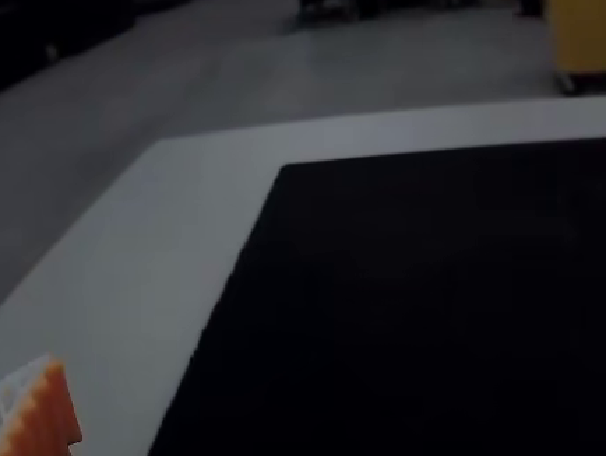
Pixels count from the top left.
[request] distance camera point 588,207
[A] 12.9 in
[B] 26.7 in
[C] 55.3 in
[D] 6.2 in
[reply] [B] 26.7 in
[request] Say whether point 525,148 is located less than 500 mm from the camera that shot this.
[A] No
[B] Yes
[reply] [A] No
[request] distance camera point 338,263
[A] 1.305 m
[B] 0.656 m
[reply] [B] 0.656 m
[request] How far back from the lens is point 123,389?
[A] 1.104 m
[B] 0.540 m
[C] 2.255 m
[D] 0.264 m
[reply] [B] 0.540 m
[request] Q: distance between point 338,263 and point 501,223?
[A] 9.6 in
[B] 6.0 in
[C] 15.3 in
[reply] [B] 6.0 in
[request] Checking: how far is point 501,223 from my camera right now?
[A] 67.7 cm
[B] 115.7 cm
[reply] [A] 67.7 cm
